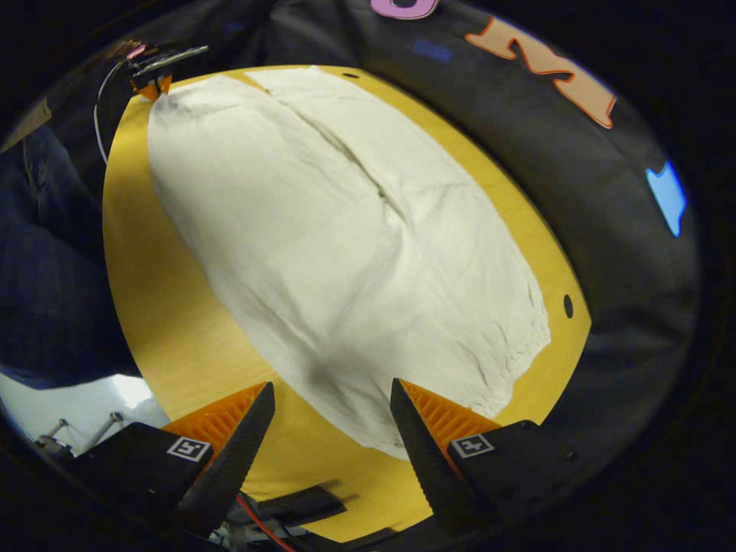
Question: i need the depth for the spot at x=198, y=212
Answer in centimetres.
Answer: 17.6

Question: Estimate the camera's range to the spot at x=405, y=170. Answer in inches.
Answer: 11.4

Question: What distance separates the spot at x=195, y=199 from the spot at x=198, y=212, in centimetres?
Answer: 2.1

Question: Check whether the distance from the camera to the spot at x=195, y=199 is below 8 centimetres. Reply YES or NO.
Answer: NO

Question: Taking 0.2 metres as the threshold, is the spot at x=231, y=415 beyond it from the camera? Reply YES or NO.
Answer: NO

